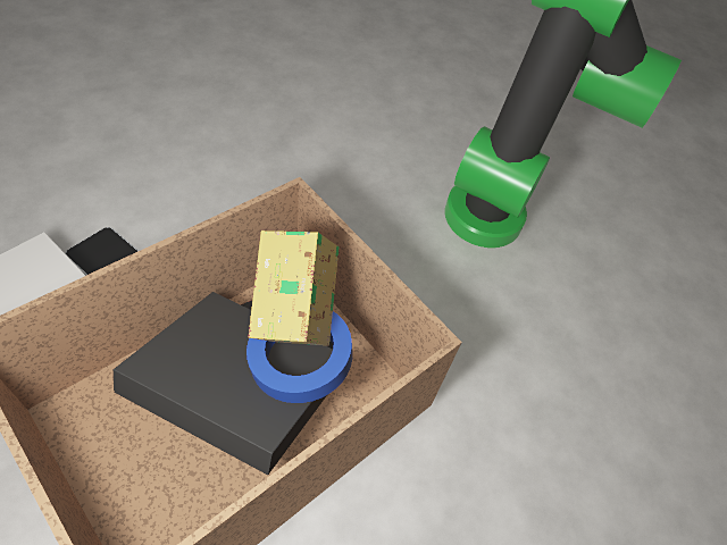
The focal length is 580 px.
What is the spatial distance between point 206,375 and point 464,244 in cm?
47.1

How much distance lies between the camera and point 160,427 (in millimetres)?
707

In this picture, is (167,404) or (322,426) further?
(322,426)

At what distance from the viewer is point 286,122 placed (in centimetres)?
106.1

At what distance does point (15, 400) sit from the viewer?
65.4 cm

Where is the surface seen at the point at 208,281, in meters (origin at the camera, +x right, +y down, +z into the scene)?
(-0.200, 0.011, 0.760)

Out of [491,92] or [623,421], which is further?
[491,92]

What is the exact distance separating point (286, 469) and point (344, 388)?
0.24 metres

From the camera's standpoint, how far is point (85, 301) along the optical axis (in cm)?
64.1

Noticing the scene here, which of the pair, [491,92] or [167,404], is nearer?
[167,404]

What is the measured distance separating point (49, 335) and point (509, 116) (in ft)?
2.10

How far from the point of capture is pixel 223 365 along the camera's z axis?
2.158 ft

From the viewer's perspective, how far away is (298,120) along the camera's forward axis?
1.07m

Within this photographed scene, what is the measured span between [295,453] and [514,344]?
34.5 cm

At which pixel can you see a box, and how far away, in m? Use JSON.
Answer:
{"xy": [219, 383], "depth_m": 0.636}

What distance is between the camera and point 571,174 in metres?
1.06

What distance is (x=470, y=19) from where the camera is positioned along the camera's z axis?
53.03 inches

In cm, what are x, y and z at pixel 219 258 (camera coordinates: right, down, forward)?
(-18.1, -1.8, 74.2)
